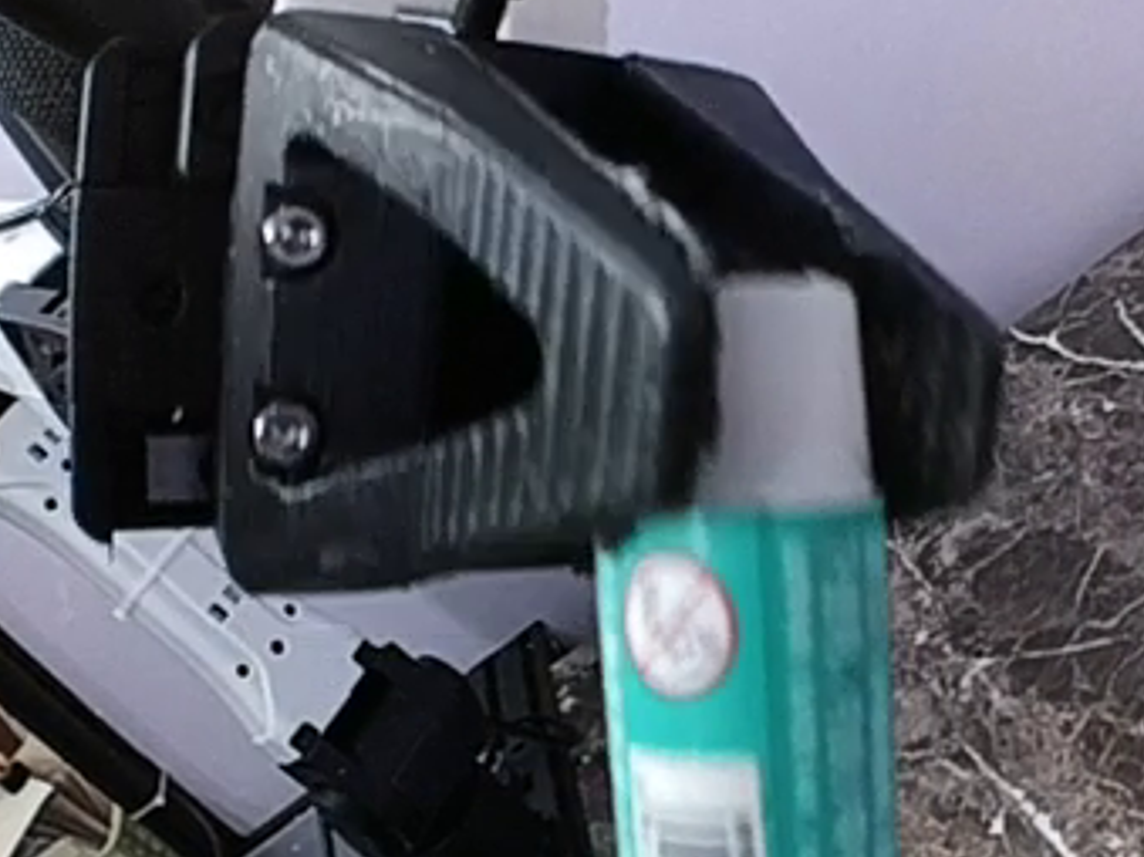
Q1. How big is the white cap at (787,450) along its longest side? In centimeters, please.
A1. 1.6 centimeters

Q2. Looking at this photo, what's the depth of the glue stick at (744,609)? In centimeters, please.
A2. 7.6 centimeters

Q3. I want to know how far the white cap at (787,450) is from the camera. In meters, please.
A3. 0.076 meters

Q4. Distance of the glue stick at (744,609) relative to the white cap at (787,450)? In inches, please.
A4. 0.4 inches

